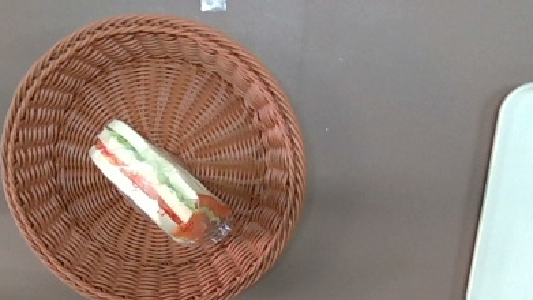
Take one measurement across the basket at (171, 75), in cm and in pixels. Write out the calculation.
True size: about 29.2 cm
Edge pixels: (2, 165), (304, 165)
Size in the image = 304 - 2 = 302 px
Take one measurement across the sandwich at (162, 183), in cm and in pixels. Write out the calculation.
True size: about 5.2 cm
Edge pixels: (140, 208), (180, 165)
Size in the image = sqrt((180 - 140)^2 + (208 - 165)^2) = 59 px
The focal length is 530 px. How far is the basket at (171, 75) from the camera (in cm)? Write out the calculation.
Distance = focal length * true size / size in the image = 530 * 29.2 / 302 = 51.2 cm
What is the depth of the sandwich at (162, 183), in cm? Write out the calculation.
Distance = focal length * true size / size in the image = 530 * 5.2 / 59 = 46.7 cm
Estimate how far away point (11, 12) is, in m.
0.53
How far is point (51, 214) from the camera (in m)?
0.55
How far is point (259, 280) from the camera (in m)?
0.59
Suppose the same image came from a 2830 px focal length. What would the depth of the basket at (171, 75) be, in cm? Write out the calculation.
Distance = focal length * true size / size in the image = 2830 * 29.2 / 302 = 273.6 cm
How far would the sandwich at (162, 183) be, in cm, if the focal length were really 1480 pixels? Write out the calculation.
Distance = focal length * true size / size in the image = 1480 * 5.2 / 59 = 130.4 cm
